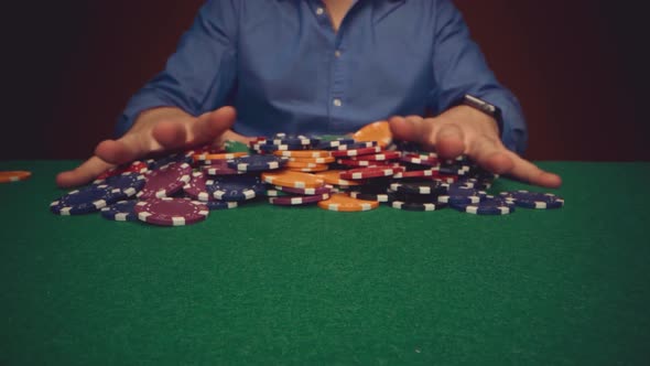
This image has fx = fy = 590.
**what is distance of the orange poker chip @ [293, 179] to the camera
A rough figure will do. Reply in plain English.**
Its depth is about 330 millimeters.

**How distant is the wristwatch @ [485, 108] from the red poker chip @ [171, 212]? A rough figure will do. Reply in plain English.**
It comes to 241 millimeters.

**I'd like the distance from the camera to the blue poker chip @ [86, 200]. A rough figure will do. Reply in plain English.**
The blue poker chip @ [86, 200] sits about 317 millimeters away.

